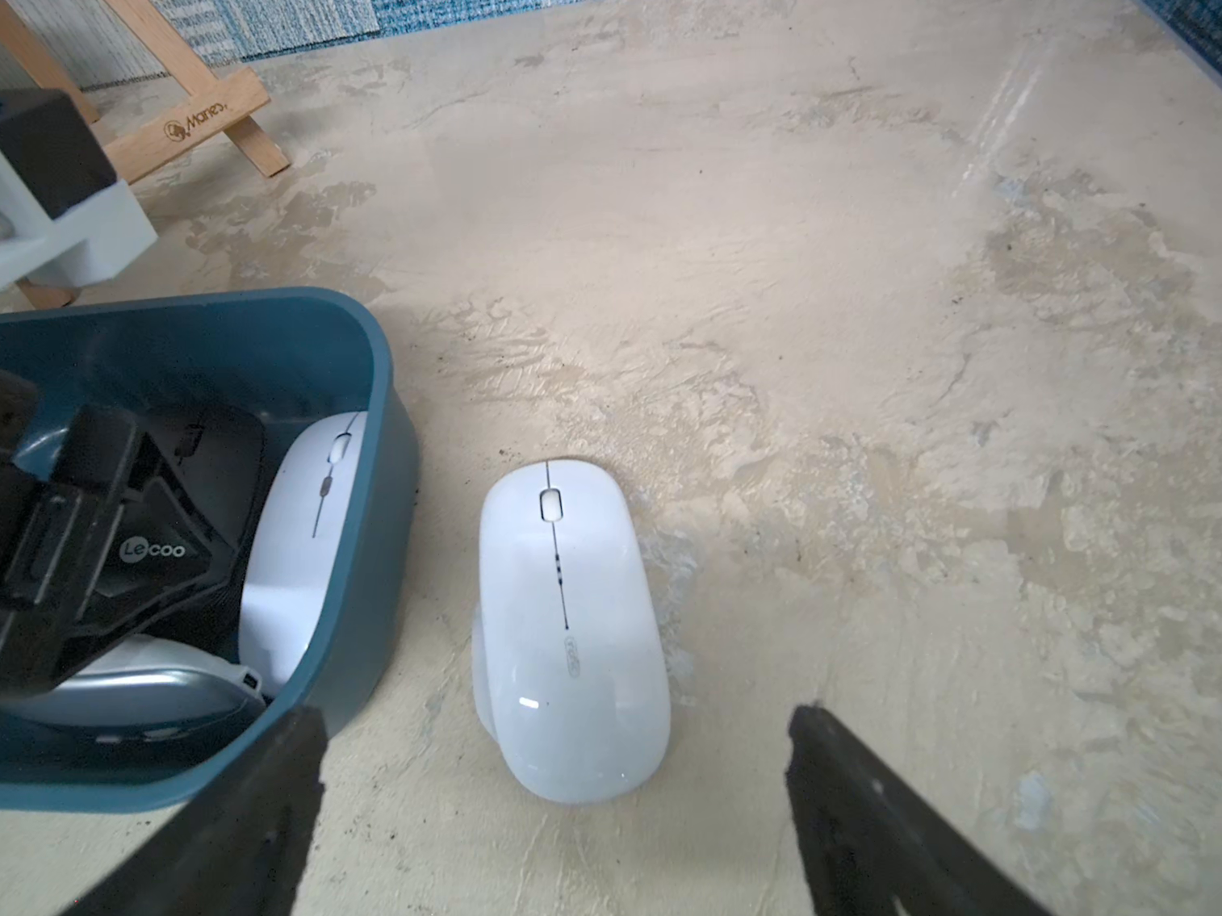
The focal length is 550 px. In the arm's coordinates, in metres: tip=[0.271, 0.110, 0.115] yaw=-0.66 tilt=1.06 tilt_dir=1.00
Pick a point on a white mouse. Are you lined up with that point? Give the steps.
White mouse: at (572, 694)
Going straight down, the gripper lands at: (599, 778)
Offset right in the image ≈ -0.007 m
Offset up in the image ≈ 0.020 m
Image right, in the arm's axes = (cos(yaw), sin(yaw)) = (cos(-0.66), sin(-0.66)) = (0.790, -0.613)
Image up, in the arm's axes = (-sin(yaw), cos(yaw)) = (0.613, 0.790)
Move = offset right * image right + offset up * image up = -0.007 * (0.790, -0.613) + 0.020 * (0.613, 0.790) = (0.007, 0.020) m
New position = tip + move = (0.271, 0.110) + (0.007, 0.020) = (0.278, 0.130) m
Length of the move = sqrt(0.007^2 + 0.020^2) = 0.021 m
Lined up (within 0.02 m)? 0.021 >= 0.02, so no
